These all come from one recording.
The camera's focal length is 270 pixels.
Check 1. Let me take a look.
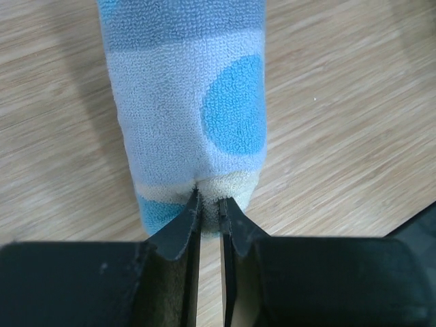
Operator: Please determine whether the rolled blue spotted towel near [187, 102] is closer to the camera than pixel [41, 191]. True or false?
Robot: true
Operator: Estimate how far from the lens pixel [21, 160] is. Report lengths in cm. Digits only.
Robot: 14.5
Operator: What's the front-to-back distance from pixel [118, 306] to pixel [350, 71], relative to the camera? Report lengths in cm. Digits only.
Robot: 17.6
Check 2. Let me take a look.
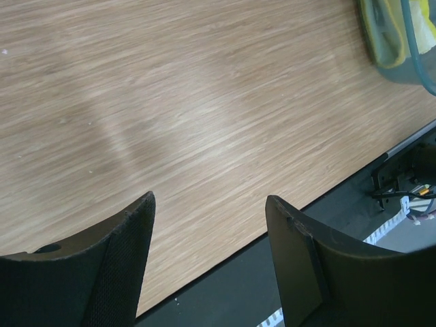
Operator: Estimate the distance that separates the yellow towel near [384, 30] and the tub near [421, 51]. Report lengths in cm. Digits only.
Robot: 4.9
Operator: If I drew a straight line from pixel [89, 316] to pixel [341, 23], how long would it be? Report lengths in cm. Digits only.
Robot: 39.1
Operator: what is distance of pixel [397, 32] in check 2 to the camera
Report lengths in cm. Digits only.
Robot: 31.9
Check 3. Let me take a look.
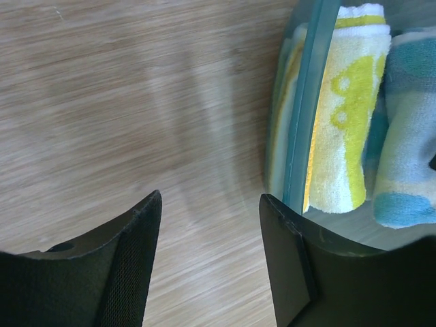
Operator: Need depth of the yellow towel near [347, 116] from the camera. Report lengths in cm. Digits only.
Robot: 15.9
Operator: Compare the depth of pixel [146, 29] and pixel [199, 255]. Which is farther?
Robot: pixel [199, 255]
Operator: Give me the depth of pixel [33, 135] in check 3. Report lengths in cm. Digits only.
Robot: 15.3
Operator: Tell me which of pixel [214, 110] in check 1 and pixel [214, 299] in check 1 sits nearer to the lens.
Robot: pixel [214, 110] in check 1
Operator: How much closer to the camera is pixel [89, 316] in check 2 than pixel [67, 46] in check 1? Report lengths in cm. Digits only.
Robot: 7.3
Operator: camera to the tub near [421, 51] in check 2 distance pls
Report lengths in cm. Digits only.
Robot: 32.0
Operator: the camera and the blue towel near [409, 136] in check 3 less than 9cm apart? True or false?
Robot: false
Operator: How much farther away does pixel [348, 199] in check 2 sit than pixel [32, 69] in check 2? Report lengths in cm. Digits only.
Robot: 17.6
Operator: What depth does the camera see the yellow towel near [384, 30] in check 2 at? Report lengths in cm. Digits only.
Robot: 32.9
